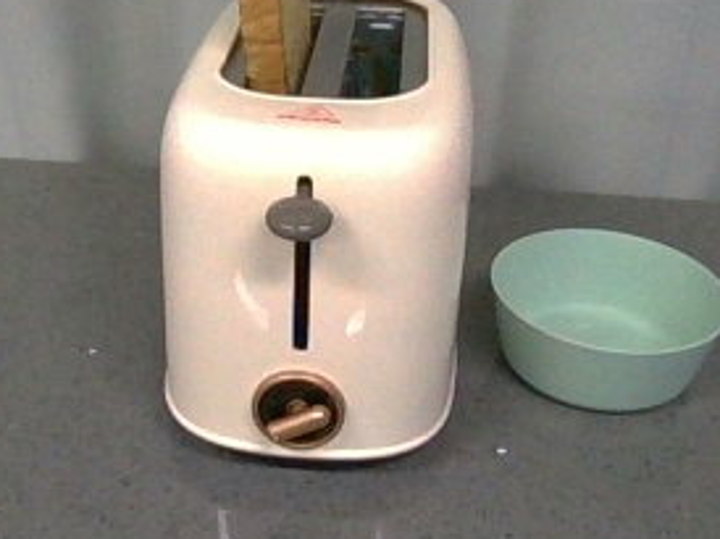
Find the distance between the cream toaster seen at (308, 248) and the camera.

40.0 centimeters.

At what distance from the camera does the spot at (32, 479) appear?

45.6 centimeters.

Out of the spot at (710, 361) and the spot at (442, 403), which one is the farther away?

The spot at (710, 361).

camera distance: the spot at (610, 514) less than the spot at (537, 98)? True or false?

True.

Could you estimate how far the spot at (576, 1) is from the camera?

69.4 centimeters.

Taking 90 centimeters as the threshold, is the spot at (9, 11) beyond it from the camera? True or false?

False.

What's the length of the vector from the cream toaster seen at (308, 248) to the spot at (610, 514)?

18.2 centimeters.

